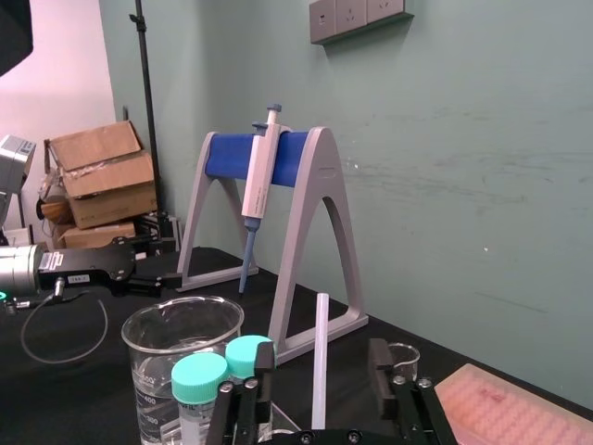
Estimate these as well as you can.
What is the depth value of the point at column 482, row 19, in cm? 60.0 centimeters
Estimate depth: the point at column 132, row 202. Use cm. 176.9 centimeters
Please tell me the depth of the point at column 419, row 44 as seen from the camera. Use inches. 27.2 inches
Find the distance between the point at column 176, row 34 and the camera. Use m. 1.467 meters
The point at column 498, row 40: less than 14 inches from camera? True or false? false
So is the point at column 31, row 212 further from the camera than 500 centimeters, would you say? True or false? false
